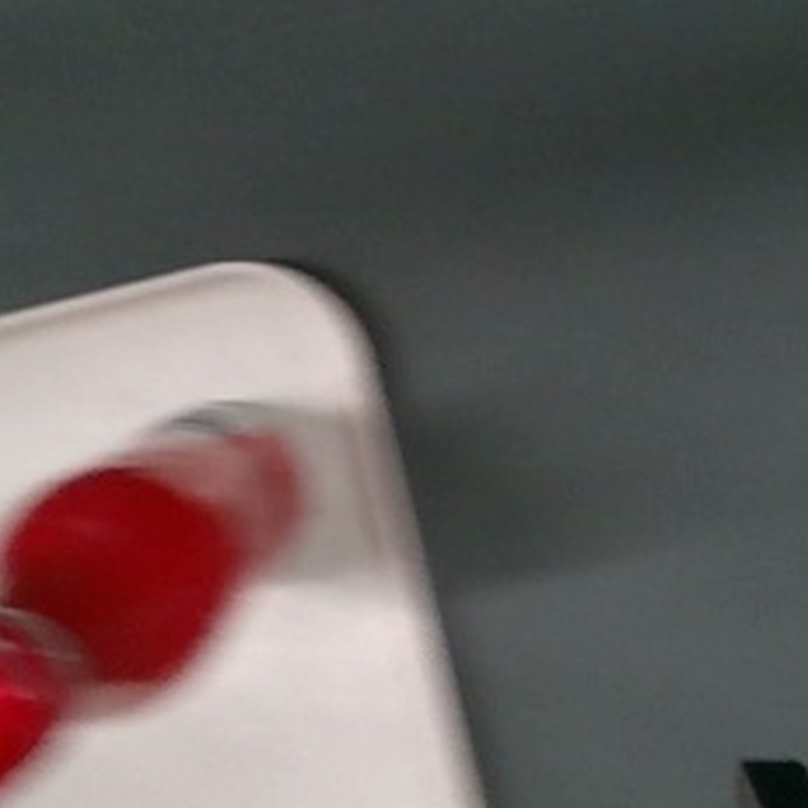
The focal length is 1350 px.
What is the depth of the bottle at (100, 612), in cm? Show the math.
Real size ≈ 4.1 cm
Edges: (11, 523), (167, 679)
Size in the image = √((167 − 11)² + (679 − 523)²) = 221 px
Depth = focal length × real size / size in the image = 1350 × 4.1 / 221 = 25.0 cm
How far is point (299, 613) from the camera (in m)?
0.389
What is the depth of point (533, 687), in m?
0.388
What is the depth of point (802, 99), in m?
0.373
